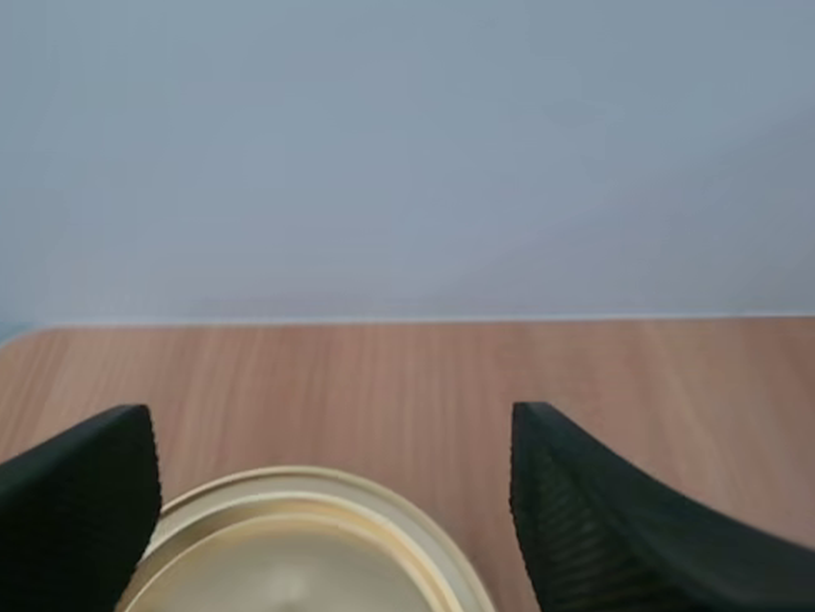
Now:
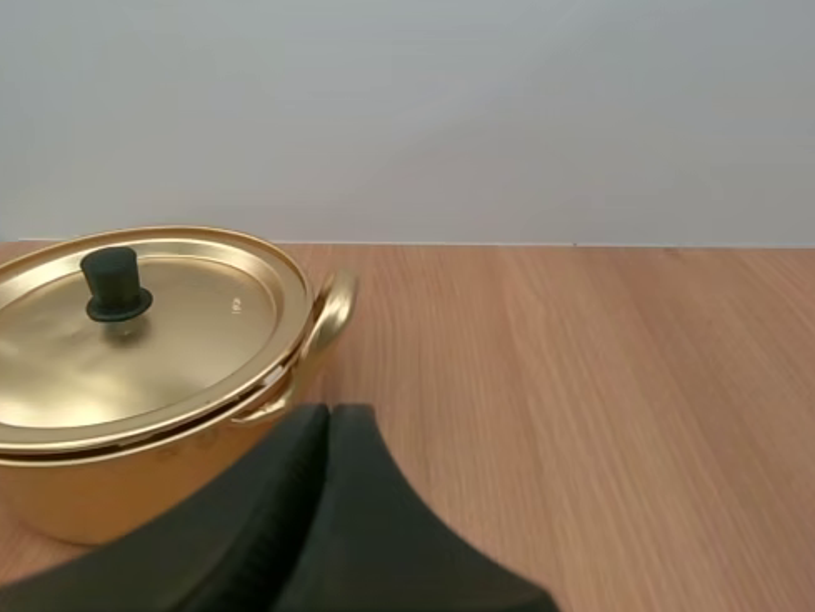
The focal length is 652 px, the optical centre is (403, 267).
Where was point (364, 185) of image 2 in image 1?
[482, 270]
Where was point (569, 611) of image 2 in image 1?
out of view
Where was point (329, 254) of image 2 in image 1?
[438, 344]
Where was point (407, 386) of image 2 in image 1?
hidden
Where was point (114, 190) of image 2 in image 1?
[165, 285]
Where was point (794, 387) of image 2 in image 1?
out of view
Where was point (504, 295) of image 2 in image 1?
[663, 421]
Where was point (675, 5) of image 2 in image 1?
out of view
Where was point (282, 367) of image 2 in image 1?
out of view
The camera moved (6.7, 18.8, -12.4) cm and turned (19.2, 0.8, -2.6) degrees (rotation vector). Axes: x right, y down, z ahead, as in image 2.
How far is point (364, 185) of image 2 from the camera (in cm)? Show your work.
In image 1: (482, 270)
Lens distortion: small
With the camera's turn undone = (482, 270) rotated by (-19.2, -0.8, 2.6) degrees = (472, 501)
Disparity in y = 501 - 185 = 316 px
Pixels from centre = 501 - 267 = 234 px
Depth = (focal length * move down - pixels from centre * move ahead) / disparity = (652 * 18.8 - 234 * (-12.4)) / 316 = (12257.6 - (-2901.6)) / 316 = 15159.2 / 316 = 48.0 cm
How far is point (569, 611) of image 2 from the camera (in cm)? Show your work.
In image 1: out of view, so can't triangulate
Depth ~ 24.2 cm
